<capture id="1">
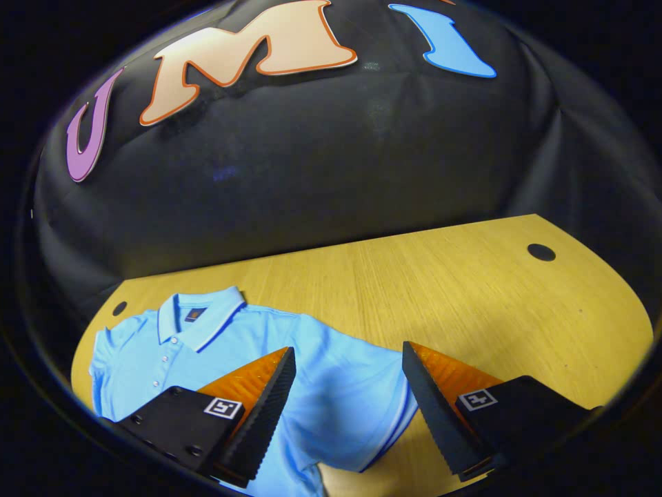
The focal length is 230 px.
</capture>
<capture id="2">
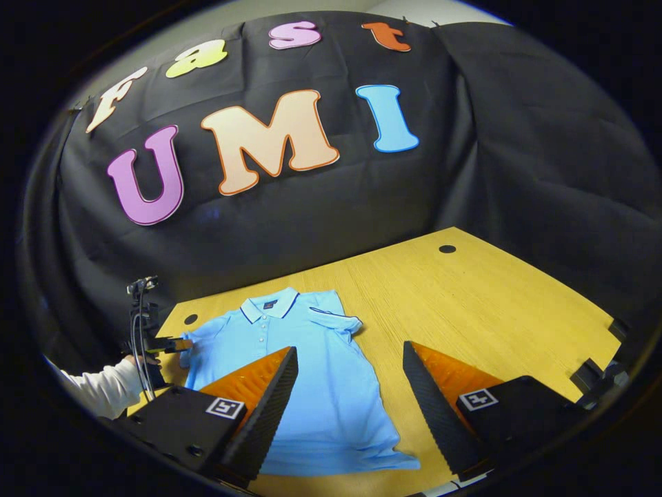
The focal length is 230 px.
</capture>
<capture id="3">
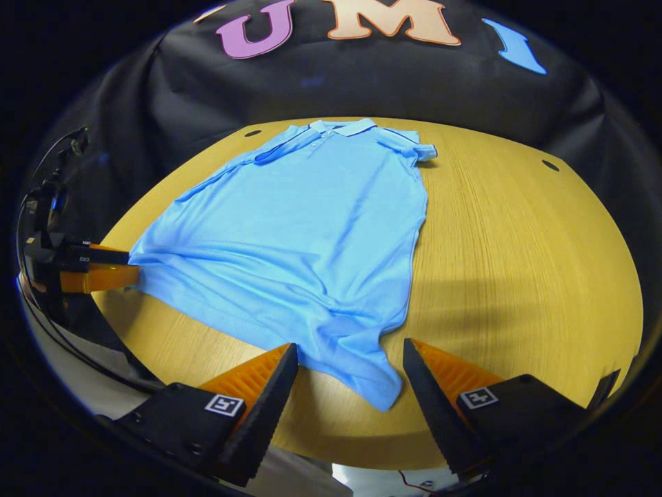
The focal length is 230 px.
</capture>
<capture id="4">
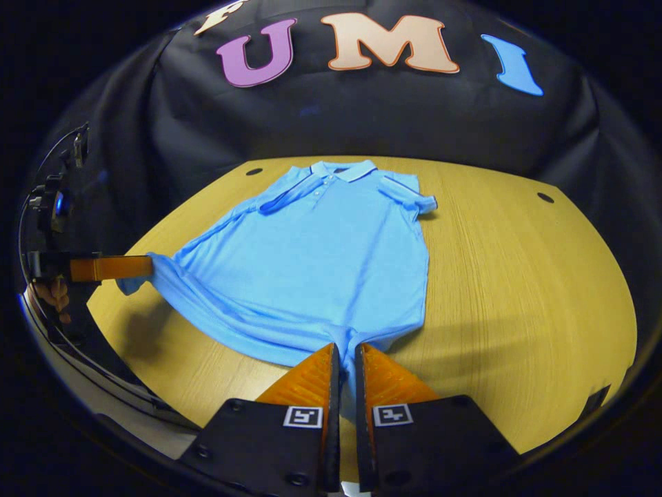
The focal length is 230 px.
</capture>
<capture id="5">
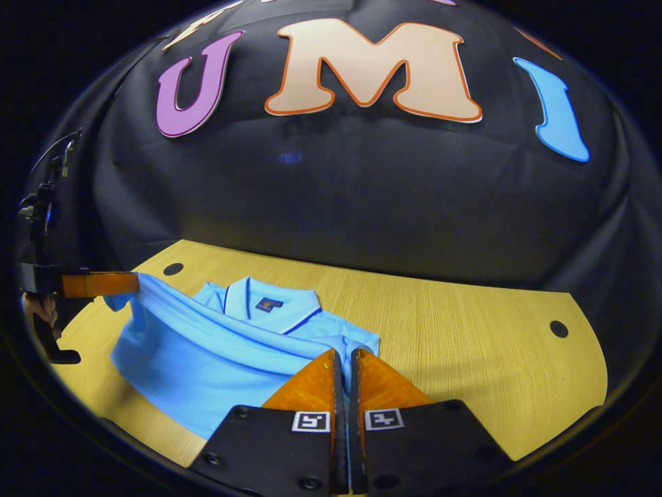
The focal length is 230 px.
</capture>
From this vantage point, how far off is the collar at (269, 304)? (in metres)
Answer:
~0.353 m
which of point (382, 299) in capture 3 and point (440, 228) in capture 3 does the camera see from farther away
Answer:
Point (440, 228) in capture 3
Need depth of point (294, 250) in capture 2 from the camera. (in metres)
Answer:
~0.682 m
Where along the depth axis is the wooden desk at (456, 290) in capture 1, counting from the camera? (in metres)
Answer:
~0.225 m
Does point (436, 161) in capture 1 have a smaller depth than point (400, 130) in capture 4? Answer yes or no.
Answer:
Yes
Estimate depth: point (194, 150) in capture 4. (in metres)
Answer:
~0.628 m
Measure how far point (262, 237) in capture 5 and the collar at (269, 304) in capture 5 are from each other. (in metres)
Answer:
~0.172 m
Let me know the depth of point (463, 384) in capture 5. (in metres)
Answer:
~0.189 m
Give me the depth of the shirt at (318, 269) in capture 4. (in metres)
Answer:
~0.247 m
